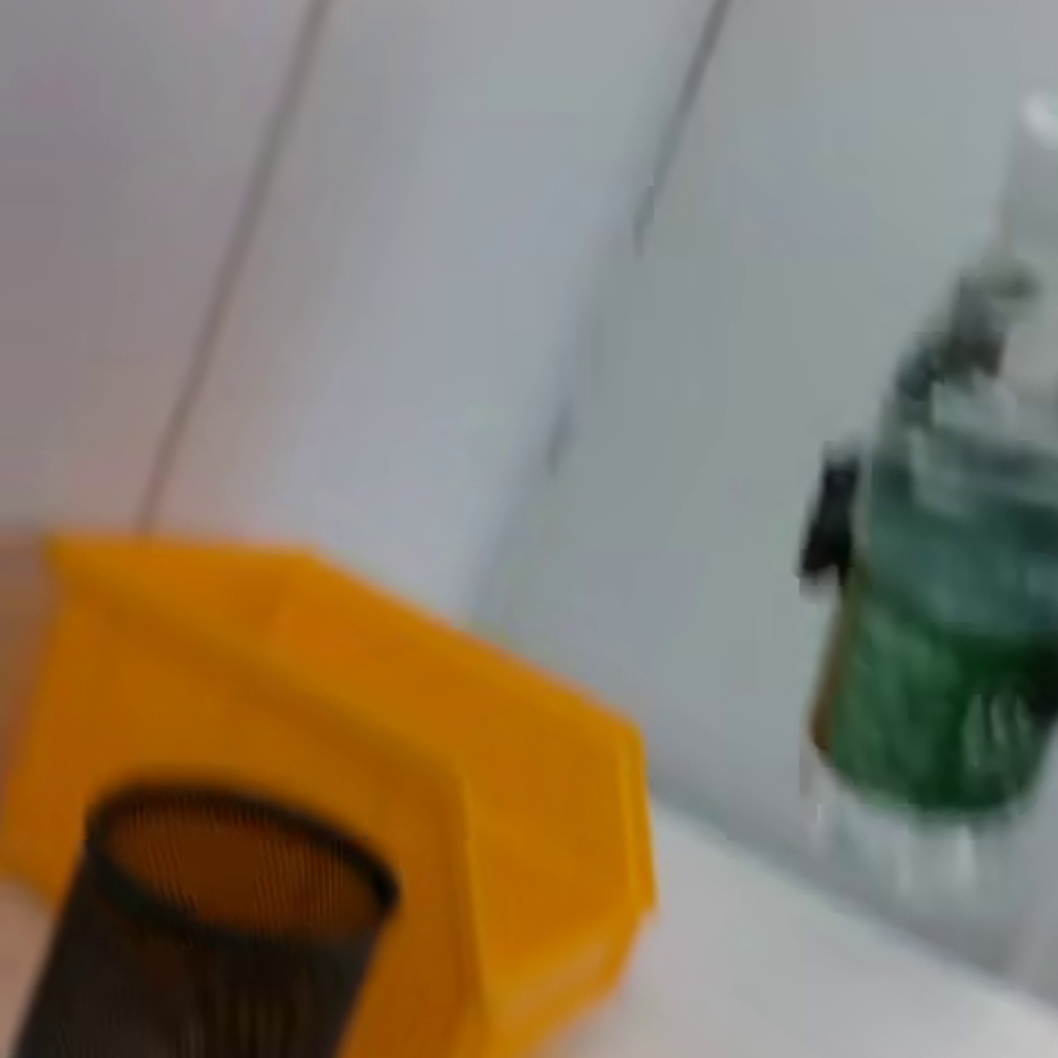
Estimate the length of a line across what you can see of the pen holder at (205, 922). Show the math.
True size ≈ 7.4 cm
Edge pixels: (63, 903), (357, 999)
Apparent size = sqrt((357 - 63)^2 + (999 - 903)^2) = 309 px
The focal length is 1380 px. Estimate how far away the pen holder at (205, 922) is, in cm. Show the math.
Distance from the camera = focal length * true size / apparent size = 1380 * 7.4 / 309 = 33.0 cm
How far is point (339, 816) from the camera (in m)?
0.450
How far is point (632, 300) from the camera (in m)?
0.923
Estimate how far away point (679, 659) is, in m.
0.915
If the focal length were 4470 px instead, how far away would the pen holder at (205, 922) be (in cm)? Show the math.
Distance from the camera = focal length * true size / apparent size = 4470 * 7.4 / 309 = 107.0 cm
